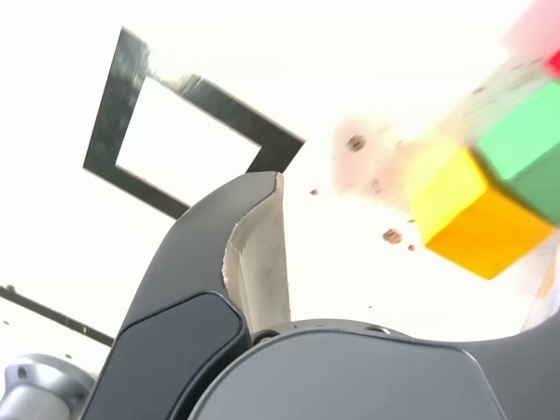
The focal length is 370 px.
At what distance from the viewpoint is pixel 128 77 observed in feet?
0.624

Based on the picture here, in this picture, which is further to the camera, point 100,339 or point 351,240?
point 100,339

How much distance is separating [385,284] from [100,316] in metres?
0.247

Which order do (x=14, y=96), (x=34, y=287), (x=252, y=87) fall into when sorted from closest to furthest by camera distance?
1. (x=252, y=87)
2. (x=14, y=96)
3. (x=34, y=287)

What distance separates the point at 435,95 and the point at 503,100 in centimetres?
3.1

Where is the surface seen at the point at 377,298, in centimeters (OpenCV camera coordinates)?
(6.8, 6.1, 25.3)

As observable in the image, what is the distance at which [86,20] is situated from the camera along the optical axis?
177 millimetres

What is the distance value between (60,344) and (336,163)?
13.33 inches

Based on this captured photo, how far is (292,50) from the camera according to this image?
170 millimetres

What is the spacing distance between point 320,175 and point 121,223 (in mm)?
143

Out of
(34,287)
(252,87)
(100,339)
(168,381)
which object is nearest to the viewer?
(168,381)

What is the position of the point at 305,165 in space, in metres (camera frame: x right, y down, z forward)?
(0.014, -0.025, 0.203)

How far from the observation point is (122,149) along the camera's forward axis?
0.710 ft

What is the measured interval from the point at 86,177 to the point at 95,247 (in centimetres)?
6.3

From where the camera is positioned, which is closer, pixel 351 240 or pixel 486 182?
pixel 486 182

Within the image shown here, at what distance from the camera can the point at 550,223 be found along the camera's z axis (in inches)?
6.15

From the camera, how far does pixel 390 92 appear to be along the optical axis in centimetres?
17.4

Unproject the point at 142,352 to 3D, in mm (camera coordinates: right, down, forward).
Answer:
(-24, 25, 64)

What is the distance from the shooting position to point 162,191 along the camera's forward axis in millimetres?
229

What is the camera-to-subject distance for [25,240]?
279 mm

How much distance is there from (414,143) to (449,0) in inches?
2.52

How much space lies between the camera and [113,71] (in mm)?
190

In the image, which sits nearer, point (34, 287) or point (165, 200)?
point (165, 200)
